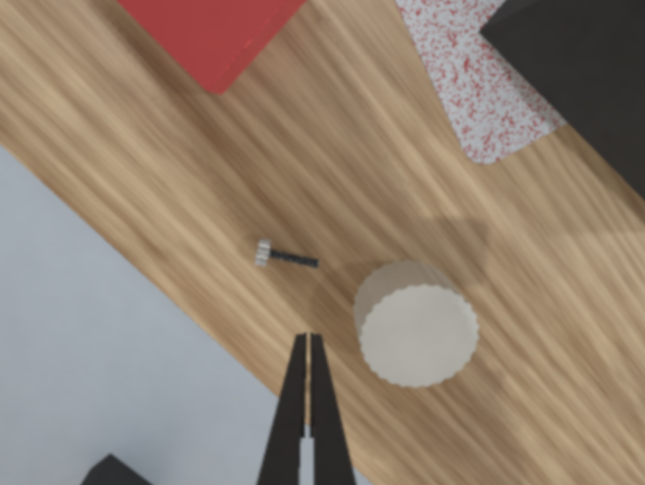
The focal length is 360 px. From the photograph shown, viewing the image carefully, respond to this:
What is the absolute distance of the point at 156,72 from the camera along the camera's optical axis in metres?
0.163

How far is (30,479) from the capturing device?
57.81 inches

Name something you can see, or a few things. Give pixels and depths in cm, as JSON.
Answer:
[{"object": "cap", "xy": [413, 325], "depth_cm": 17.9}, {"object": "bolt", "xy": [282, 254], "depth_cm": 18.6}]

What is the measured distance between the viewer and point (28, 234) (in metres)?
1.124

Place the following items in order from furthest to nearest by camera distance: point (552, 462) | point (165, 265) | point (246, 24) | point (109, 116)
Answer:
point (552, 462)
point (165, 265)
point (109, 116)
point (246, 24)

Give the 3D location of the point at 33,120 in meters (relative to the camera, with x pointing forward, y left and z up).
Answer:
(0.168, 0.142, 0.060)

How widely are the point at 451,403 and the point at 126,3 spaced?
0.876 feet

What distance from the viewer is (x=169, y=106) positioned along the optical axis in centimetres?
16.9

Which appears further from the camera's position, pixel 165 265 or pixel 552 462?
pixel 552 462

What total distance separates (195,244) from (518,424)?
23.0 centimetres

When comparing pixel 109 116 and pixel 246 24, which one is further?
pixel 109 116

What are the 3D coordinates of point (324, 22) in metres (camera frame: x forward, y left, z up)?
(0.159, -0.001, 0.100)

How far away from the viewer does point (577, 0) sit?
107 millimetres

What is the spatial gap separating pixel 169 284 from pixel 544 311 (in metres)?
0.214

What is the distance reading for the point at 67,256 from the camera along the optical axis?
1.154 metres

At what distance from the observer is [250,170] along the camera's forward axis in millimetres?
180

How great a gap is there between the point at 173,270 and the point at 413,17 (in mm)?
174

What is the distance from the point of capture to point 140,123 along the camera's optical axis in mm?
171
